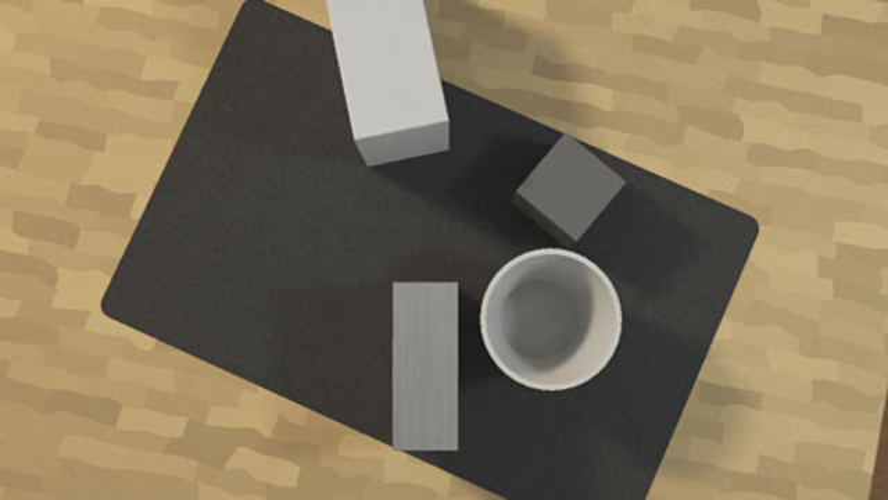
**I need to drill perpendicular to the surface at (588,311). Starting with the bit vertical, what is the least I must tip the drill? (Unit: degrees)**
approximately 80°

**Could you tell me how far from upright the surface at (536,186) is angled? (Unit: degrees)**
approximately 90°

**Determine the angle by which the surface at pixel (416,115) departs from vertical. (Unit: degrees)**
approximately 90°

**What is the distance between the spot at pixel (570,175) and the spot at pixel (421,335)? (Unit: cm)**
approximately 14 cm

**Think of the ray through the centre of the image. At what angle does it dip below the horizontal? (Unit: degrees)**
approximately 86°

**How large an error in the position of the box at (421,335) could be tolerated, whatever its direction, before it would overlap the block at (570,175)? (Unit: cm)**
approximately 7 cm

